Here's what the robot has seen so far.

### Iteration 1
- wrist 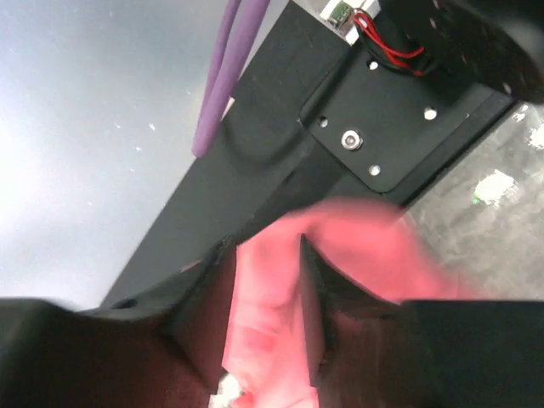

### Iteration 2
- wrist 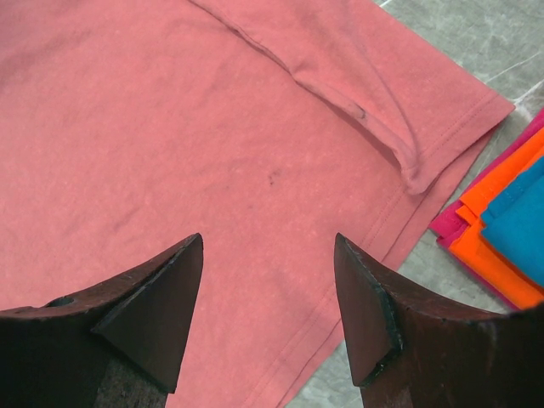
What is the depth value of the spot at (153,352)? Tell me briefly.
9.2cm.
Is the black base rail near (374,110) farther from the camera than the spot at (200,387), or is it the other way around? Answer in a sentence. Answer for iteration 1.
The black base rail near (374,110) sits farther back.
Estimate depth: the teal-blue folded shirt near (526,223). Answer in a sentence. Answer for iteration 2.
I'd estimate 18.2cm.
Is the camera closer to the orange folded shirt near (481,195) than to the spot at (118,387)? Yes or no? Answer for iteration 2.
No.
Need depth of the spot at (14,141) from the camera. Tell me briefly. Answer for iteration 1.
Around 31.2cm.
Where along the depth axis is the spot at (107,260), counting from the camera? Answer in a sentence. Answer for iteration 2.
It's roughly 27.4cm from the lens.
